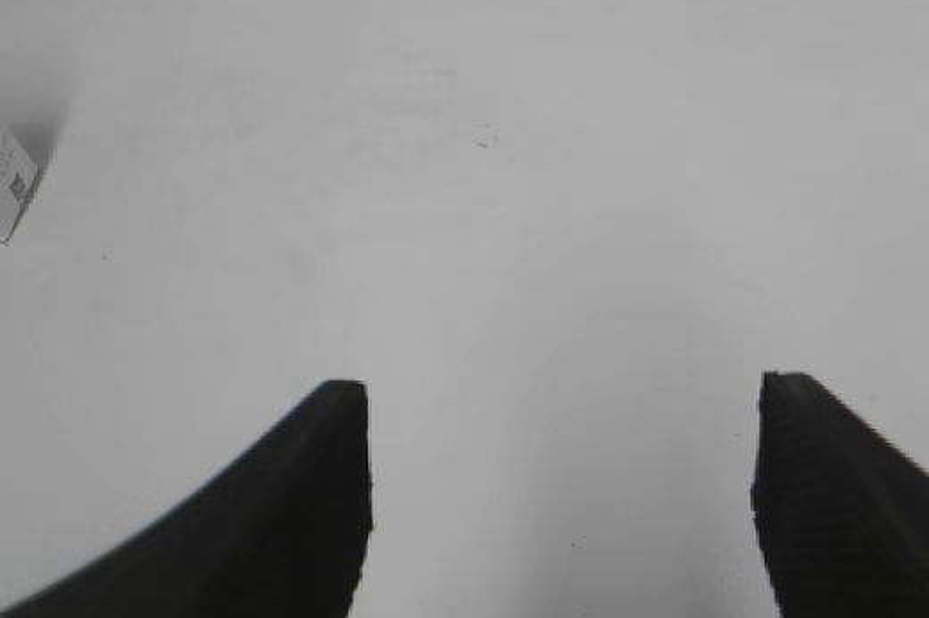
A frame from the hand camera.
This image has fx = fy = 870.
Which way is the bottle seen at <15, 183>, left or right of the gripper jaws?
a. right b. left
b
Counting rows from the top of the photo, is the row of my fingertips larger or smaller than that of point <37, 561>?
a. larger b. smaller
b
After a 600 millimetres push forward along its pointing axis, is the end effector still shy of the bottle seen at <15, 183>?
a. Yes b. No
b
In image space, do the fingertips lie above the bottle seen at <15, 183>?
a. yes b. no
b
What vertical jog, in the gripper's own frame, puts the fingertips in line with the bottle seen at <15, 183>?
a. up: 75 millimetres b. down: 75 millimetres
b
